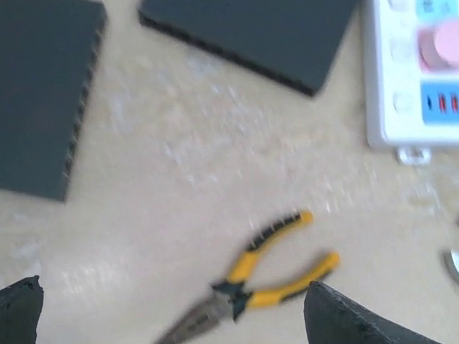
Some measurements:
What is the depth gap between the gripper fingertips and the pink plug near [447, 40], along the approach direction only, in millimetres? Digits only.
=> 229
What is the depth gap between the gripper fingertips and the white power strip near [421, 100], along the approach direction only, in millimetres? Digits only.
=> 207
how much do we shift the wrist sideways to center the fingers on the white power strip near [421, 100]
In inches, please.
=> right by 7.2
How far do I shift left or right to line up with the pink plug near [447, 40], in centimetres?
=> right by 19.7
